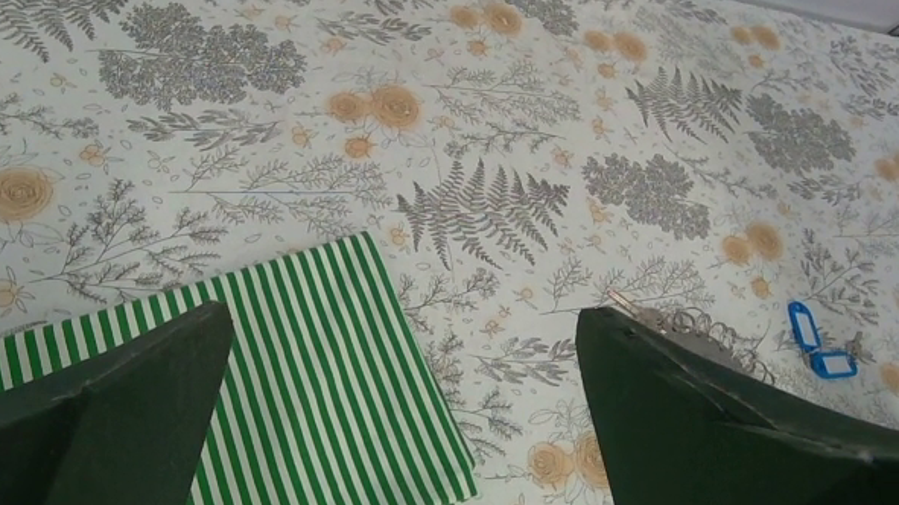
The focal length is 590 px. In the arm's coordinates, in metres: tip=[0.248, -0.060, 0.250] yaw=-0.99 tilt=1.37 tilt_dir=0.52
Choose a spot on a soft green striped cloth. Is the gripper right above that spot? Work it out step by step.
Soft green striped cloth: at (336, 451)
Where the gripper would land: (296, 456)
Offset right in the picture ~ 0.024 m
Offset up in the picture ~ 0.003 m
Picture right, in the arm's axes = (cos(yaw), sin(yaw)) = (cos(-0.99), sin(-0.99)) = (0.549, -0.836)
Picture up, in the arm's axes = (-sin(yaw), cos(yaw)) = (0.836, 0.549)
Move = offset right * picture right + offset up * picture up = 0.024 * (0.549, -0.836) + 0.003 * (0.836, 0.549) = (0.016, -0.018) m
Target = tip + move = (0.248, -0.060) + (0.016, -0.018) = (0.264, -0.078) m
Length of the move = sqrt(0.016**2 + (-0.018)**2) = 0.024 m
Lined up (within 0.02 m)? 0.024 >= 0.02, so no
